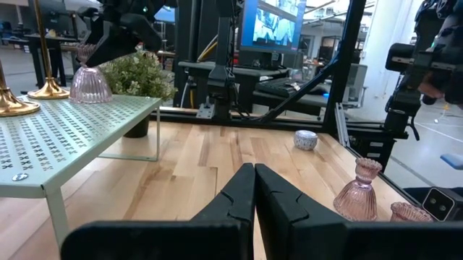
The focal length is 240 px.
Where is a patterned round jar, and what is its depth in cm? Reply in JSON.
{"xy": [306, 138], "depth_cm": 61.8}
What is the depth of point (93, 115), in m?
0.330
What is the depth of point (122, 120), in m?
0.322
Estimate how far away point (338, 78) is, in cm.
71.0
